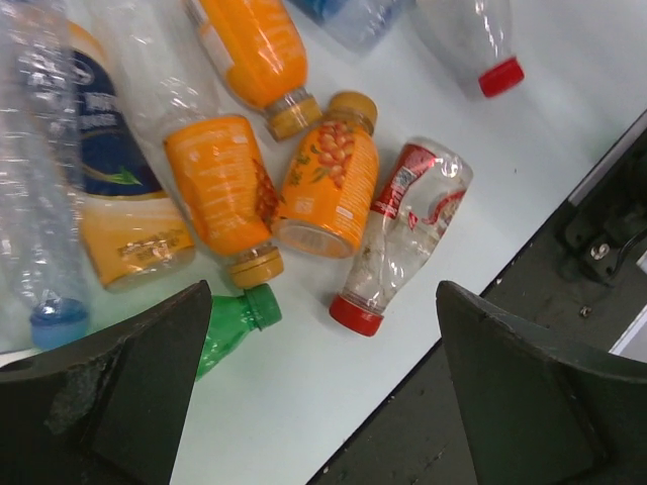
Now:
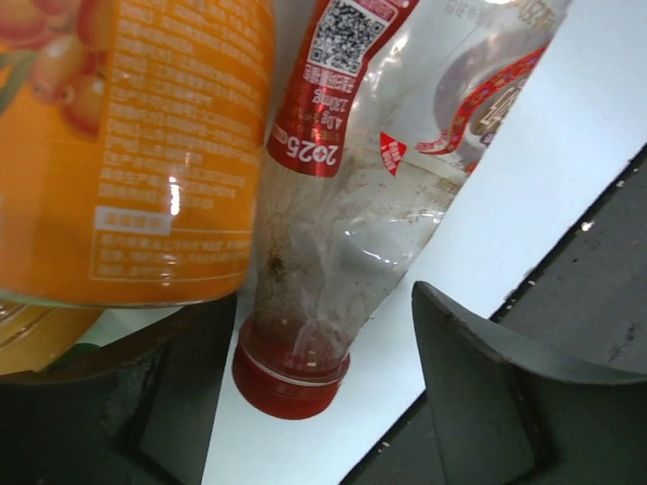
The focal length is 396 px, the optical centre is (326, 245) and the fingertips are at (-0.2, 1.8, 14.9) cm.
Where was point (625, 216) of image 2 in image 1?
[516, 280]
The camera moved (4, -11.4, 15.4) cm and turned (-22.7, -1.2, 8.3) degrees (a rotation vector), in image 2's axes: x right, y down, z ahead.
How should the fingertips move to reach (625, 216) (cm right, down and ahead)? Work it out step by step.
Match in image 1: (516, 280)
Lens distortion: small
With the camera's turn undone = (516, 280) rotated by (22.7, 1.2, -8.3) degrees = (530, 88)
Parallax in y = 88 - 216 = -128 px
Pixels from centre = 88 - 245 = -157 px
Depth = (focal length · move down - pixels from centre · move ahead) / parallax = (396 · (-11.4) - (-157) · 15.4) / (-128) = (-4514.4 - (-2417.8)) / (-128) = -2096.6 / (-128) = 16.4 cm
Right of the camera = (x - centre x) · depth / focal length = (625 - 326) · 16.4 / 396 = 12.4 cm
Down from the camera = (y - centre y) · depth / focal length = (216 - 245) · 16.4 / 396 = -1.2 cm
Offset = (right, down, depth) - fingertips = (12.4, -1.2, 16.4) - (-0.2, 1.8, 14.9) = (12.6, -3.0, 1.5) cm
Between the fingers? no
